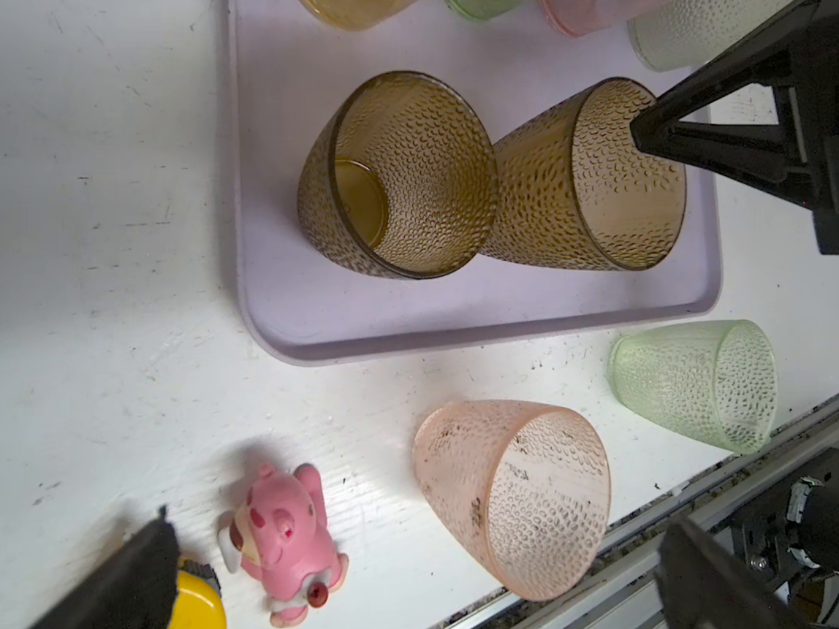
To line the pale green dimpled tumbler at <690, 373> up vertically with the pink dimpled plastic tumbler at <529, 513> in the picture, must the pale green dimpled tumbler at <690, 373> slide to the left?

yes

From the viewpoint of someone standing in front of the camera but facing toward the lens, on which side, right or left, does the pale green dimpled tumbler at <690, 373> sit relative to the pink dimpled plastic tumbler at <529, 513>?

left

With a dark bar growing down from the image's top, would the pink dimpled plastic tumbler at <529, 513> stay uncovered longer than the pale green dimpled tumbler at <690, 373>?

yes

